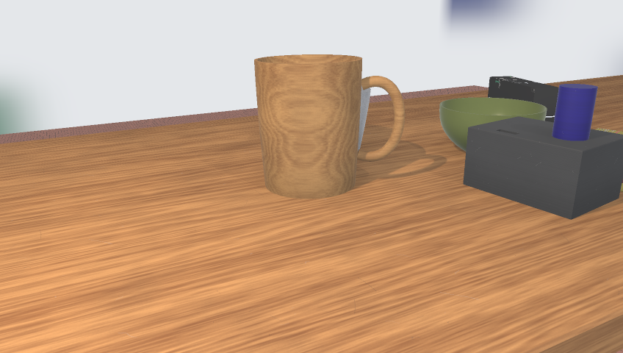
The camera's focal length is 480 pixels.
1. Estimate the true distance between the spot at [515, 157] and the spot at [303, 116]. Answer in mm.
~184 millimeters.
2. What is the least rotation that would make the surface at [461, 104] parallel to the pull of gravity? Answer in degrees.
~3°.
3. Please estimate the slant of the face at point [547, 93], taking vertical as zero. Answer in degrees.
~0°.
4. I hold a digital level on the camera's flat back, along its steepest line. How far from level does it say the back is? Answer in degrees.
~71°.
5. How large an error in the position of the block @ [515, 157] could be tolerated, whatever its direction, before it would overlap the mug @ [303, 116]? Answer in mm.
~59 millimeters.
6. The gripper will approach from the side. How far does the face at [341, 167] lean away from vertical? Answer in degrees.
~3°.
